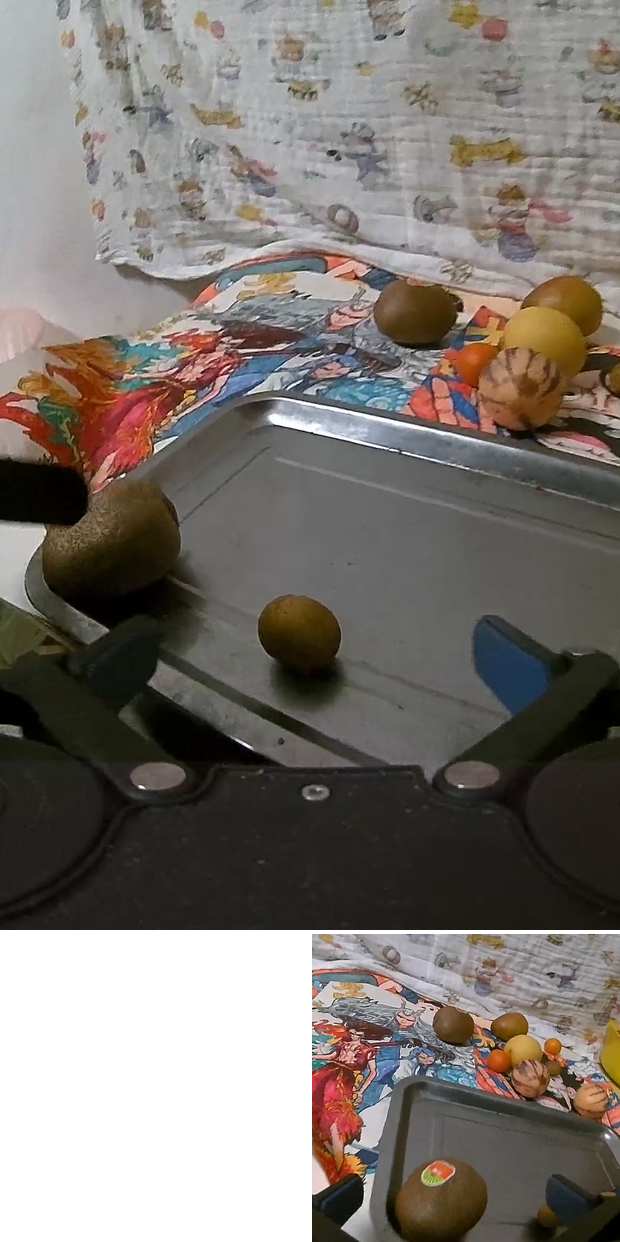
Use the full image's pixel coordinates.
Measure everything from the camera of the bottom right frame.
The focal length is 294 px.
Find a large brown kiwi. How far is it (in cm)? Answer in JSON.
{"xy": [441, 1202], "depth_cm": 17.0}
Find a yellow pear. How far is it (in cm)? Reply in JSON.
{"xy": [523, 1050], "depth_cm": 41.0}
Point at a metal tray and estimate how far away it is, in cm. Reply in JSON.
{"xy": [515, 1136], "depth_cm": 31.6}
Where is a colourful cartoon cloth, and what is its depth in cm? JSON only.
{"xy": [341, 1068], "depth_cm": 28.8}
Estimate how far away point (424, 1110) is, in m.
0.297
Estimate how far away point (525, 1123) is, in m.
0.340
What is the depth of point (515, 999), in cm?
55.5
